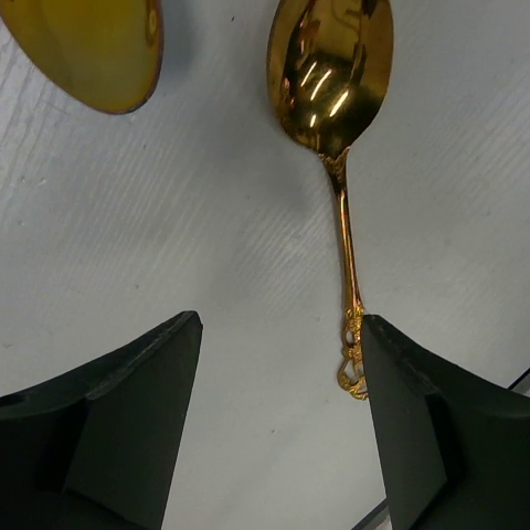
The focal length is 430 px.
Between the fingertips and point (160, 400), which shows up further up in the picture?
The fingertips
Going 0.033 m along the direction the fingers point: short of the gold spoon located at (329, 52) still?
Yes
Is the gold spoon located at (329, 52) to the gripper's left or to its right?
Right
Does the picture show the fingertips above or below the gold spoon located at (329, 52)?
Below
